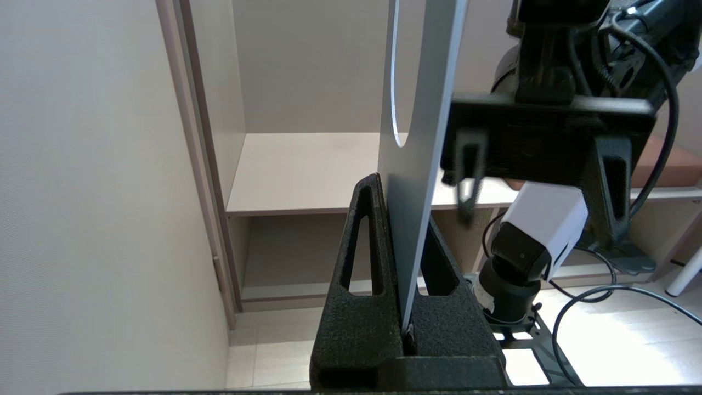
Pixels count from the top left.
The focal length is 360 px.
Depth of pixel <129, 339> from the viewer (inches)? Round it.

17 inches.

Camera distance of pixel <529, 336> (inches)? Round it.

21 inches.

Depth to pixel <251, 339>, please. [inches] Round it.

41 inches.

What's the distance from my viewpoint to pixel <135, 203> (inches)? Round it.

18 inches.

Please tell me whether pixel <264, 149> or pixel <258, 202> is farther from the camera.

Pixel <264, 149>.

